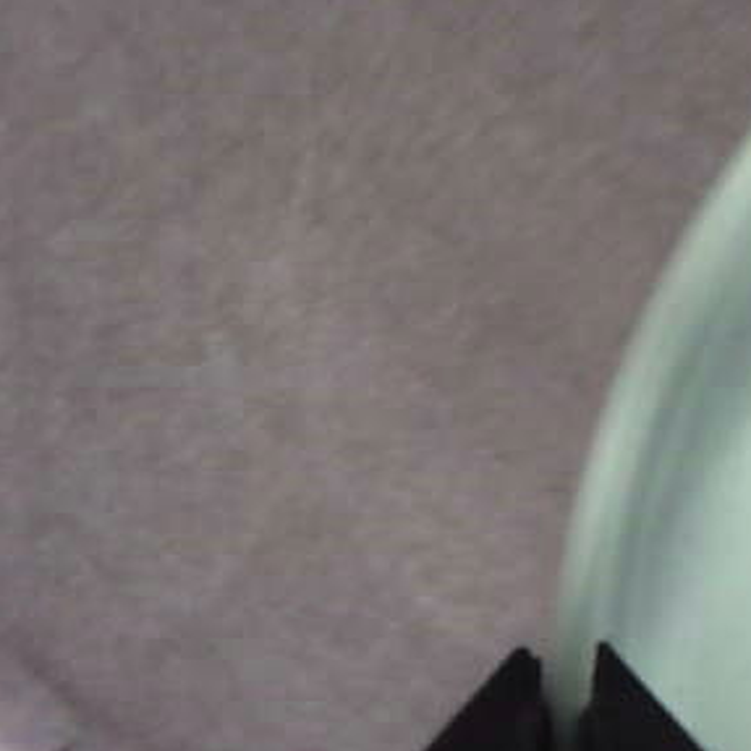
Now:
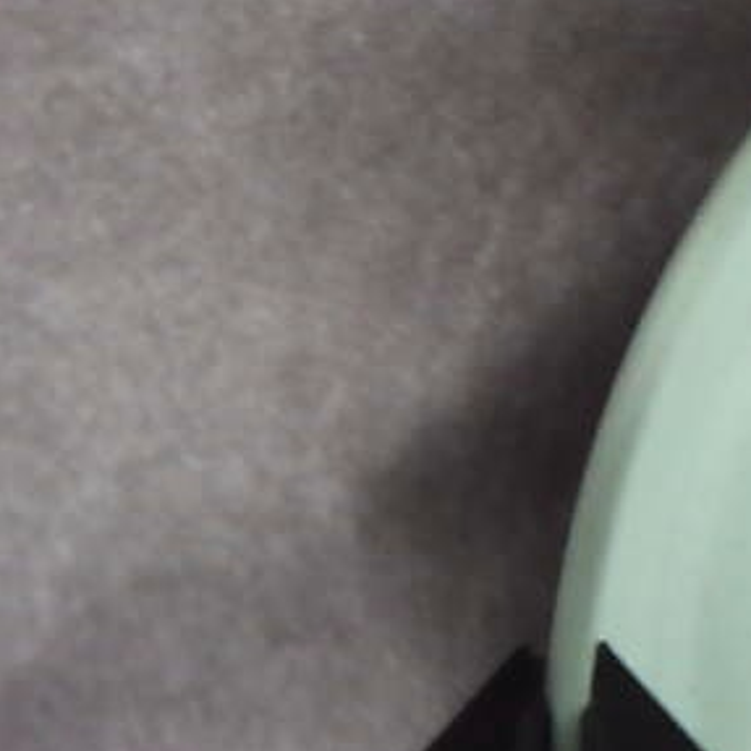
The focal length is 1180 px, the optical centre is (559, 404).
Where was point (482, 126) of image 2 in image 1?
[286, 123]
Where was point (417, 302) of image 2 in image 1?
[257, 222]
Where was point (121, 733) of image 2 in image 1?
[103, 483]
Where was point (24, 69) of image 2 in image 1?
[41, 121]
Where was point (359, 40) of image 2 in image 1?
[214, 87]
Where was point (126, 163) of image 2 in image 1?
[94, 163]
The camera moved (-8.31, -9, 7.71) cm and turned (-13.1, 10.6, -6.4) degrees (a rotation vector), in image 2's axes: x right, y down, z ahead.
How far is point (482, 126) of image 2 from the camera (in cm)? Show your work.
Same point in image 1: (286, 123)
Lens distortion: small
Corrected for the turn = (286, 123) rotated by (13.1, -10.6, 6.4) degrees = (60, -262)
Parallax in x = 60 − 482 = -422 px
Pixels from centre = 60 − 559 = -499 px
Depth = (focal length × move right − pixels from centre × move ahead) / parallax = (1180 × (-8.31) − (-499) × 7.71) / (-422) = (-9805.8 − (-3847.29)) / (-422) = -5958.51 / (-422) = 14.1 cm
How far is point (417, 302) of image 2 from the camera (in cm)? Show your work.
Same point in image 1: (257, 222)
Lens distortion: small
Corrected for the turn = (257, 222) rotated by (13.1, -10.6, 6.4) degrees = (20, -146)
Parallax in y = -146 − 302 = -448 px
Pixels from centre = -146 − 404 = -550 px
Depth = (focal length × move down − pixels from centre × move ahead) / parallax = (1180 × (-9) − (-550) × 7.71) / (-448) = (-10620 − (-4240.5)) / (-448) = -6379.5 / (-448) = 14.2 cm
